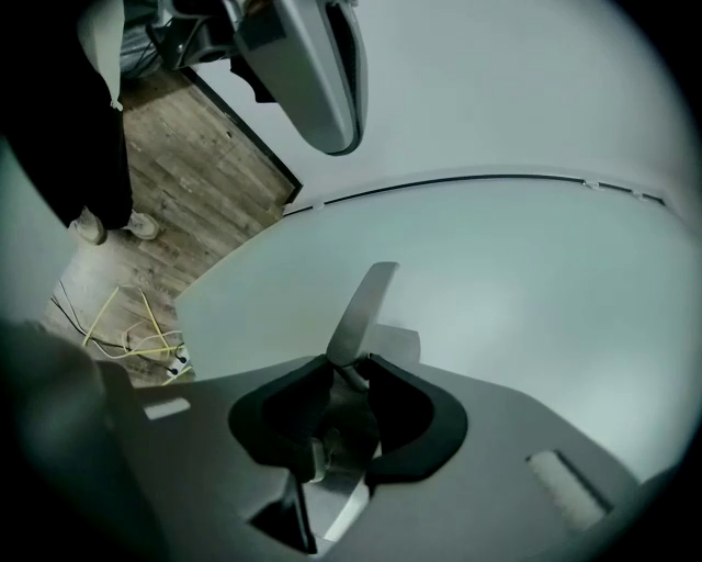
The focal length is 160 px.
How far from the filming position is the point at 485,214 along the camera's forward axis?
41.2cm

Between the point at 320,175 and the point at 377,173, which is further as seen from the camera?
the point at 320,175

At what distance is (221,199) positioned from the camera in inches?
28.89

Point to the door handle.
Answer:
(369, 301)

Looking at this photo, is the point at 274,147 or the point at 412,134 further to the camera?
the point at 274,147

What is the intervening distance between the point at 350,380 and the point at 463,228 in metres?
0.493

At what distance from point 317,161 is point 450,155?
2.472 ft

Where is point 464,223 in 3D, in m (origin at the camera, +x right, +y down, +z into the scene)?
(0.331, -0.165, 0.421)

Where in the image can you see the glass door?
(527, 273)

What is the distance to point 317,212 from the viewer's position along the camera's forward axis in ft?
2.844

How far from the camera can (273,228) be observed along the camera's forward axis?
0.928 meters

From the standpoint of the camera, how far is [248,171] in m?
0.831

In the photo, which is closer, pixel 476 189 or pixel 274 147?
pixel 476 189

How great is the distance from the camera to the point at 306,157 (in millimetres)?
891

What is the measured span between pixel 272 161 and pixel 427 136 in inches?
38.96

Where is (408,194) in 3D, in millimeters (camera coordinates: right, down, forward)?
(228, -343, 611)

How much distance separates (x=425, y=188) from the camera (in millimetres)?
592

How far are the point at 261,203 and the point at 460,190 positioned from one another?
110.5cm

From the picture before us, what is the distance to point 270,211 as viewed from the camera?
3.336ft
